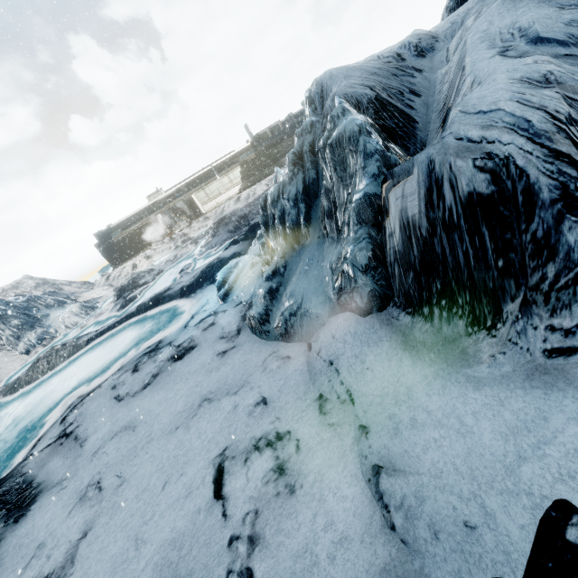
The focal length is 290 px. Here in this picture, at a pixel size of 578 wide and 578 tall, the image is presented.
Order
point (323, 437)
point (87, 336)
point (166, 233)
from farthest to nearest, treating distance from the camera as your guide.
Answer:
point (166, 233)
point (87, 336)
point (323, 437)

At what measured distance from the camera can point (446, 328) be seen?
442 cm

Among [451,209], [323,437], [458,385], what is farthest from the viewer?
[323,437]

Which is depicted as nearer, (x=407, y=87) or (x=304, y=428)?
(x=304, y=428)

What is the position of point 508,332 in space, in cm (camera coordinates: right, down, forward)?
(278, 56, 366)

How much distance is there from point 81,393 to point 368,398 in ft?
41.8

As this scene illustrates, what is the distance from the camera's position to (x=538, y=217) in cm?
305

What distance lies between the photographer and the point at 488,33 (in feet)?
18.1

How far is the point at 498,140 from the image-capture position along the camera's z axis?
10.7 ft

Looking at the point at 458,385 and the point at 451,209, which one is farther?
the point at 458,385

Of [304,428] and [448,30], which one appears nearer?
[304,428]

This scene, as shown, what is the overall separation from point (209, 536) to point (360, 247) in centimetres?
529

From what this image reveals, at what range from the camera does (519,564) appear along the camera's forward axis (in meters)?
2.53

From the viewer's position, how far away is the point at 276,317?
25.9ft

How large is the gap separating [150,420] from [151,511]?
282cm

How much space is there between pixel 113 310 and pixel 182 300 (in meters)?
10.1

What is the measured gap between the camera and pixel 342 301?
20.3ft

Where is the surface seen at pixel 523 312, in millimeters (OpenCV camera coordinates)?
(2810, 287, 3465)

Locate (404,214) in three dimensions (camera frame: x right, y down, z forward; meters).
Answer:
(1.71, -1.11, 4.30)

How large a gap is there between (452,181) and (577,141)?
4.11ft

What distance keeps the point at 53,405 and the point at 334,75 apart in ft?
57.2

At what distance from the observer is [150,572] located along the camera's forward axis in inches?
174

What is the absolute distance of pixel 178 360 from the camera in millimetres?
9648
